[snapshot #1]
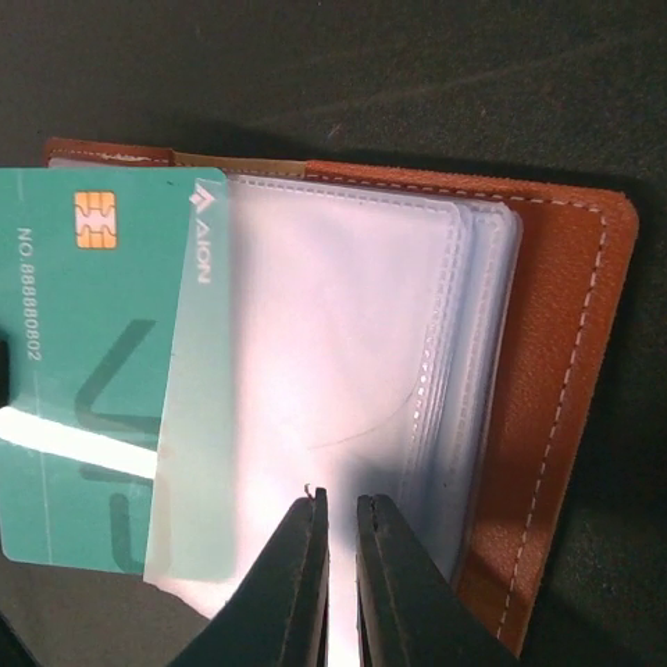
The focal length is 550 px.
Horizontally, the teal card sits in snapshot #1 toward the left.
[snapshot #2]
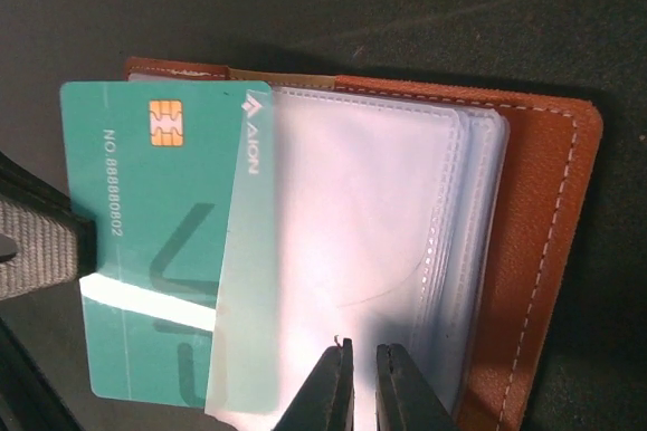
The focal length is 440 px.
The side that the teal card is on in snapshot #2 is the left.
